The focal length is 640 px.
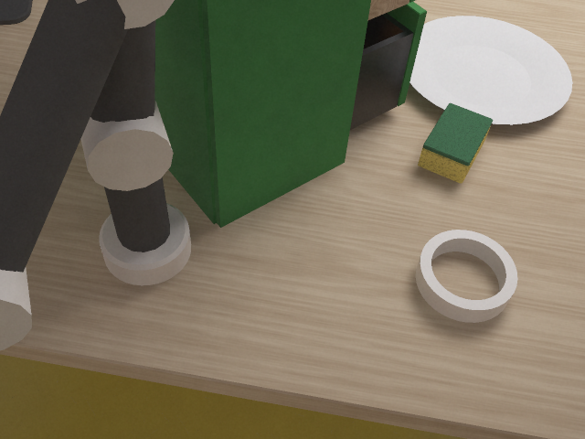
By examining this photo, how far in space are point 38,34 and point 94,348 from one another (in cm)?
30.7

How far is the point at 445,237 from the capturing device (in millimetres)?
674

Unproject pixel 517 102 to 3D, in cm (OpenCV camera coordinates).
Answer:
(29.8, -15.4, 84.7)

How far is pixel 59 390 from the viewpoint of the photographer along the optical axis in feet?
4.931

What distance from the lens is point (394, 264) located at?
2.226 feet

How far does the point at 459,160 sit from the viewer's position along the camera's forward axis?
2.398 ft

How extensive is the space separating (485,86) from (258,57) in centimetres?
42.7

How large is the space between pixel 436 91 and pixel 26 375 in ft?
3.916

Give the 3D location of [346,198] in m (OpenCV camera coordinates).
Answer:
(0.062, -0.024, 0.733)

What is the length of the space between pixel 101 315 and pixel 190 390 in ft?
3.122

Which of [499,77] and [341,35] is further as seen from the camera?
[499,77]

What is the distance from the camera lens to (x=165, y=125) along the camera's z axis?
68.2 centimetres

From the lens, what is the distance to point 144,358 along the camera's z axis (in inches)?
23.52

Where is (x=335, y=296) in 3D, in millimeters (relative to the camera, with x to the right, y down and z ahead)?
(44, 78, 650)

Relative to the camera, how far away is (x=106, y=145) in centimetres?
49.6

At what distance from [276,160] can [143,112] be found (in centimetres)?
20.3

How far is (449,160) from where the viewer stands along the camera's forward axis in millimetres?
739

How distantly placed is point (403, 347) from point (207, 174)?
256 millimetres

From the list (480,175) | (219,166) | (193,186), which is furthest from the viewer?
(480,175)

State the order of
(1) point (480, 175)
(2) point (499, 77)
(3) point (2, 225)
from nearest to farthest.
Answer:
(3) point (2, 225), (1) point (480, 175), (2) point (499, 77)

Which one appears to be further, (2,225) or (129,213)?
(129,213)

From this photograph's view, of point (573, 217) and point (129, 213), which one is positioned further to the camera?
point (573, 217)

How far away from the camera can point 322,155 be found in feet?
2.386
